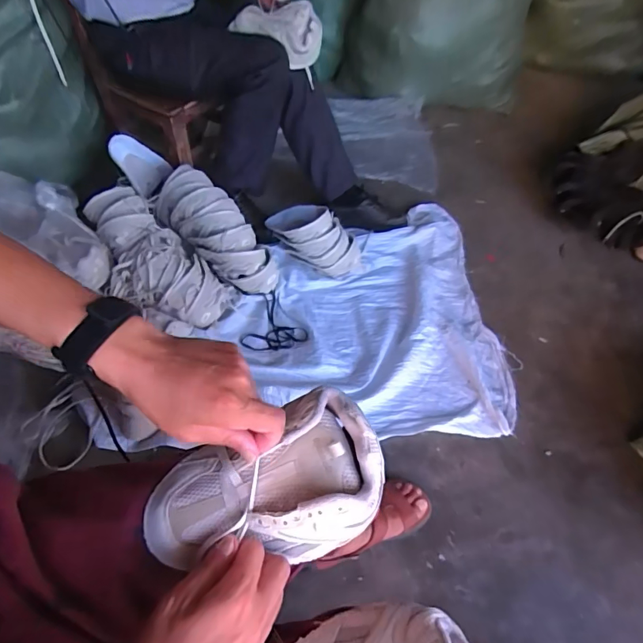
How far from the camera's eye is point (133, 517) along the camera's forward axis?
367 mm

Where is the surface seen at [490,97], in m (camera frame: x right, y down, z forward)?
(0.620, -0.821, 1.565)

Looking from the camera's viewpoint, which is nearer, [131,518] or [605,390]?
[131,518]

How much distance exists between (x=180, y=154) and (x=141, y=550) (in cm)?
102.7

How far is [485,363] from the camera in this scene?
105.2 cm

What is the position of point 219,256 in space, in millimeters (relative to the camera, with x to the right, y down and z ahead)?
(-246, -158, 1028)

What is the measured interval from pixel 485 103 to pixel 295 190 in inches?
33.77

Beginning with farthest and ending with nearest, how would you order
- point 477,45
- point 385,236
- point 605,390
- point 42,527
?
point 477,45
point 385,236
point 605,390
point 42,527

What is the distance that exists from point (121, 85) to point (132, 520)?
1.012 m

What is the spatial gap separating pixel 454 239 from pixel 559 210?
1.136ft

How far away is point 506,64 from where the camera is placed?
1.441 metres

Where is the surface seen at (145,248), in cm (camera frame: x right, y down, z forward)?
(-40.7, -17.0, 98.7)

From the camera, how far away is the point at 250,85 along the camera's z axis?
93.0 cm

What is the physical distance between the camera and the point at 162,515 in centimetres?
35.5

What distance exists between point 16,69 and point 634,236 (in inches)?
68.53

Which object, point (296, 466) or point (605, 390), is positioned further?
point (605, 390)

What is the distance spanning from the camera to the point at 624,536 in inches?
33.88

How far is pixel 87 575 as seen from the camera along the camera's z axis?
357 mm

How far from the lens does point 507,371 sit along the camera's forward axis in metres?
1.058

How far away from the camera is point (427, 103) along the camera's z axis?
5.139ft

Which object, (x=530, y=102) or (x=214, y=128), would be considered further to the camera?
(x=530, y=102)

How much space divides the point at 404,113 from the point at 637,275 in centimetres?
94.6

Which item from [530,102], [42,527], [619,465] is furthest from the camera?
[530,102]
